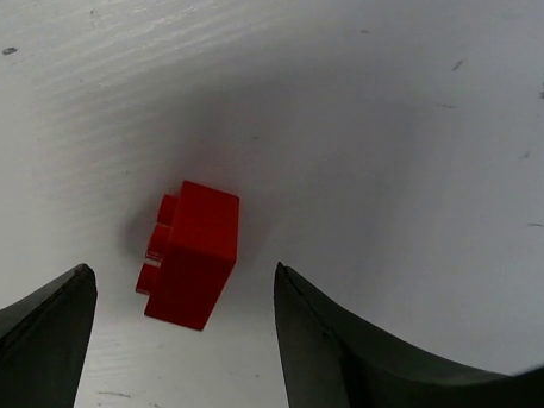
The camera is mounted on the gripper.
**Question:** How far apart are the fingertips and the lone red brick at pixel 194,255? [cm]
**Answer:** about 2.3 centimeters

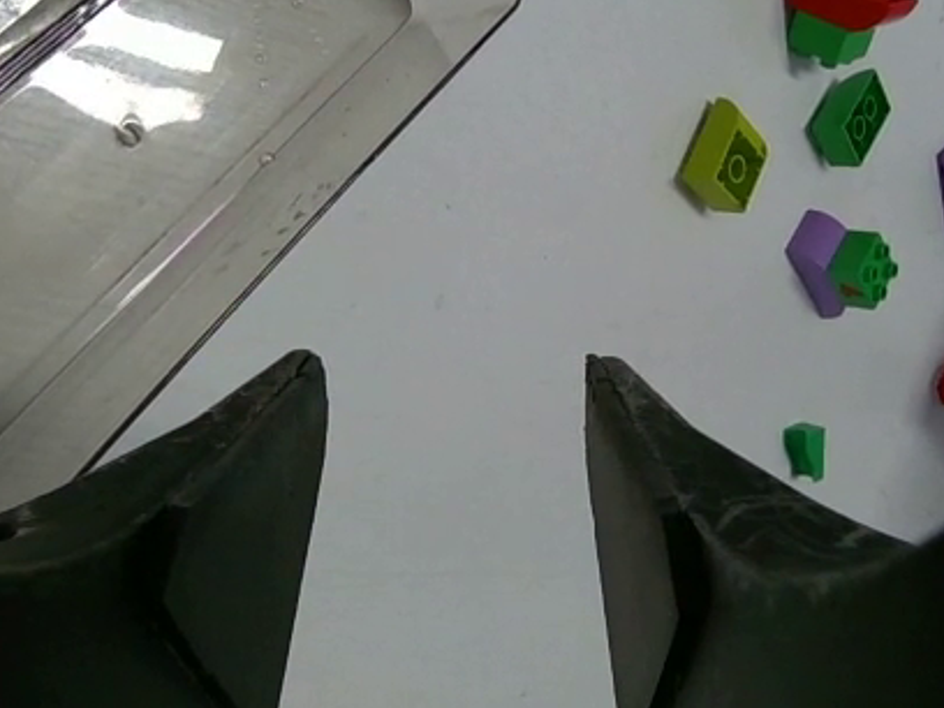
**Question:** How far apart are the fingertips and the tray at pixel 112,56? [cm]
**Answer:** about 18.0 centimeters

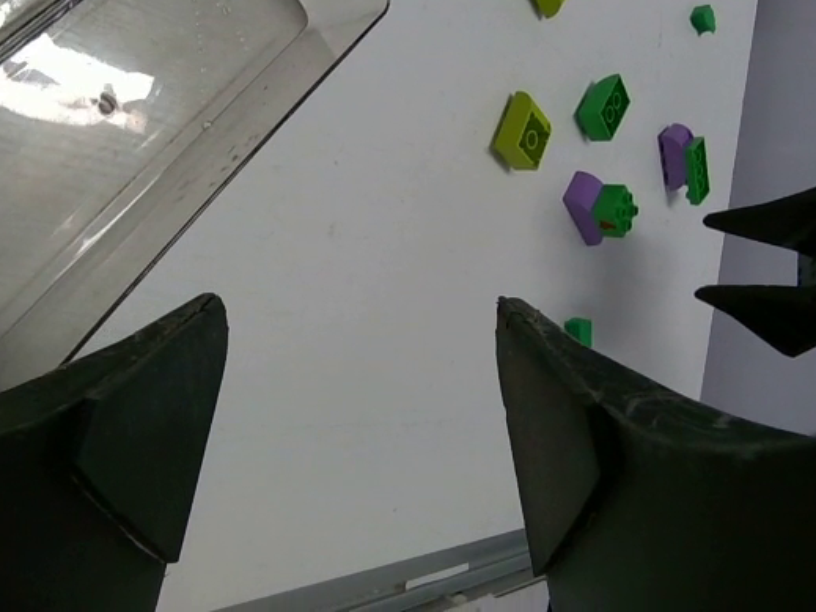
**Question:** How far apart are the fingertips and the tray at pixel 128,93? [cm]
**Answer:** about 17.0 centimeters

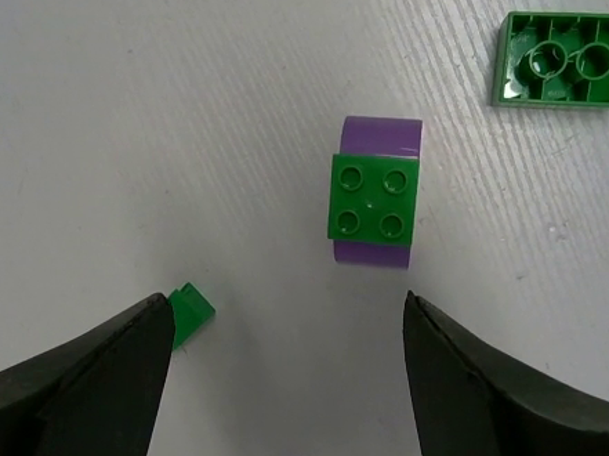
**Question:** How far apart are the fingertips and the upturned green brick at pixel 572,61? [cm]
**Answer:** about 13.9 centimeters

